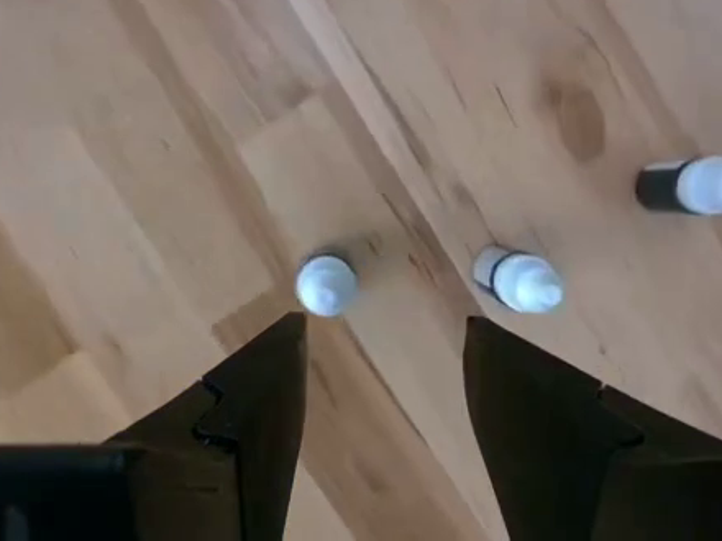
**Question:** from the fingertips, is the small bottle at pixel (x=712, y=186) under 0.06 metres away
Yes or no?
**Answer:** No

